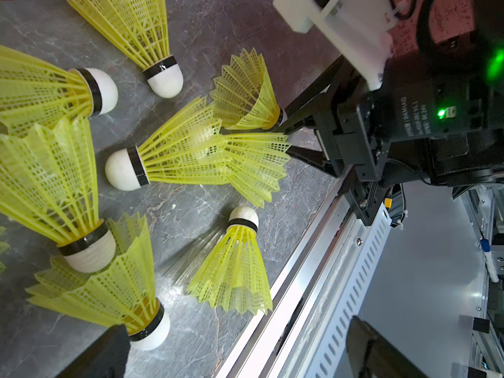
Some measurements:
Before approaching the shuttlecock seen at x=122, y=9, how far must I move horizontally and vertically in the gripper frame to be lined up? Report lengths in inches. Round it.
Left: 3 inches and up: 5 inches
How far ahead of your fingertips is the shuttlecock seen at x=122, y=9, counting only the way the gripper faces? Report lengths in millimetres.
124 millimetres
